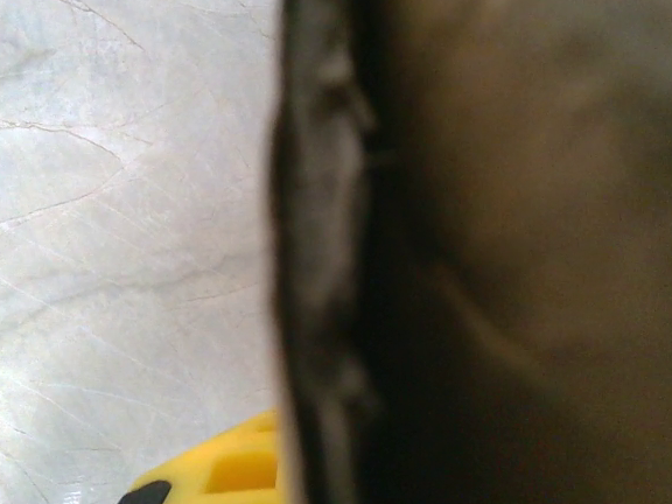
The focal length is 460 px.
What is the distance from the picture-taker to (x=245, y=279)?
239 mm

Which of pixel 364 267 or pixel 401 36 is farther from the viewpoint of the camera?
pixel 401 36

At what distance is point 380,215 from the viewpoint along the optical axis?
0.243 metres

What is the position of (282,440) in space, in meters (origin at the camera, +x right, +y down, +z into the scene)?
(-0.009, 0.032, 0.077)

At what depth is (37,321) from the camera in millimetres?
214

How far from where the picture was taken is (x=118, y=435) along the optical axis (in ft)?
0.741

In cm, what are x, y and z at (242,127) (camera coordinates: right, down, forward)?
(-4.8, -6.4, 23.5)

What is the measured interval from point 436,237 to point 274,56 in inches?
4.97

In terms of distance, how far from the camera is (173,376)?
0.232 metres

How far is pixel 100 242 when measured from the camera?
220 millimetres

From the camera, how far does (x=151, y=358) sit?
228 millimetres

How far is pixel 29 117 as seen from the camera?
20.9 cm

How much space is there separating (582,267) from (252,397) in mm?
179

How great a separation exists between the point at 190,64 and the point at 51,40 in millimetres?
64

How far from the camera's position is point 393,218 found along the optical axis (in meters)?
0.243

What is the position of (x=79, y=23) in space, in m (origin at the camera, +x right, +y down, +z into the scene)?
(-0.122, -0.109, 0.212)

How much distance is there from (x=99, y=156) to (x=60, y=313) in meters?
0.079

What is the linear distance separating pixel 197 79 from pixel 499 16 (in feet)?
0.557

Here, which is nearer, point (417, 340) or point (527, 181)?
point (417, 340)

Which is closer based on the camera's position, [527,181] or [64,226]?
[64,226]

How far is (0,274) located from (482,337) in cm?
23.0
